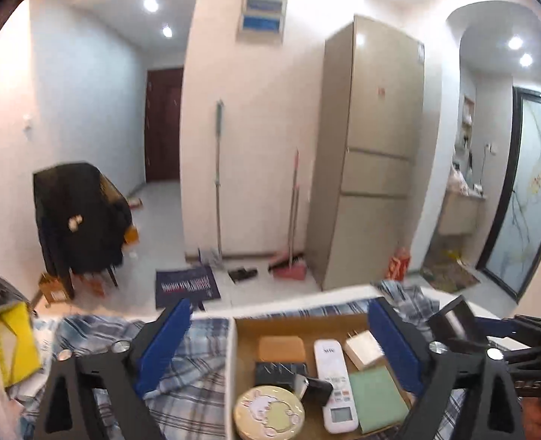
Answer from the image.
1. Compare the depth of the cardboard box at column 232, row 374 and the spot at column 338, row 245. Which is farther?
The spot at column 338, row 245, it's more distant.
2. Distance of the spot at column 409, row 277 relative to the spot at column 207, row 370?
They're about 192.2 cm apart.
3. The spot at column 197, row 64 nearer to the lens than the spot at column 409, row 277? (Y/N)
Y
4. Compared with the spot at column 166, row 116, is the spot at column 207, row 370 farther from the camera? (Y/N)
N
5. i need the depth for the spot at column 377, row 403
19.6 cm.
